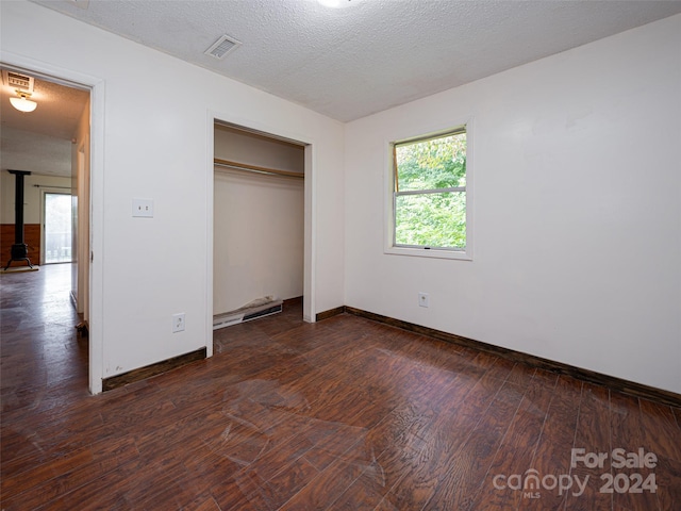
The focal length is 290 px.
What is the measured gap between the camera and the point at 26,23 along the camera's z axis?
1.75m

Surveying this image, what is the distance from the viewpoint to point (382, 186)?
138 inches

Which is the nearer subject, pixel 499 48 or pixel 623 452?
pixel 623 452

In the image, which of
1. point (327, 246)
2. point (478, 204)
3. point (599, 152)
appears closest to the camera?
point (599, 152)

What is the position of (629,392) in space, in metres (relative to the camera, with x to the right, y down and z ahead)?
(2.03, 0.96, 2.06)

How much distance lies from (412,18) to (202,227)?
7.29ft

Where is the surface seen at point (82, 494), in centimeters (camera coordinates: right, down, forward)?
(-111, 103, 126)

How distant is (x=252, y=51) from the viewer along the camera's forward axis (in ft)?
7.51

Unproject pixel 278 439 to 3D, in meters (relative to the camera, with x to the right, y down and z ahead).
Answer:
(-0.34, 1.01, 1.61)

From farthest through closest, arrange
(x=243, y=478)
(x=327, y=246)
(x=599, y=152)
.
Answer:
(x=327, y=246) → (x=599, y=152) → (x=243, y=478)

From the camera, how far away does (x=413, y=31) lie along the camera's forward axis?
80.6 inches

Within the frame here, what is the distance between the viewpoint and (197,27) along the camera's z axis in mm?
2006

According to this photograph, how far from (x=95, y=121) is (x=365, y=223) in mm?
2679

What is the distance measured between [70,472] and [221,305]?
2361mm

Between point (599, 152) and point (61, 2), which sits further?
point (599, 152)

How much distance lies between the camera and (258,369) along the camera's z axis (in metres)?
2.41

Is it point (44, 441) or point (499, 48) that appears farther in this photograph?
point (499, 48)

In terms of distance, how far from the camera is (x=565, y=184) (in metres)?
2.30

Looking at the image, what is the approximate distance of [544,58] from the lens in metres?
2.36

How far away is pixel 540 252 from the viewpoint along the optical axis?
243cm

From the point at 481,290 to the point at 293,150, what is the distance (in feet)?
10.8

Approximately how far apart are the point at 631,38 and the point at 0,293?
8.45 meters

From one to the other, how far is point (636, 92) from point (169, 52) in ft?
11.2
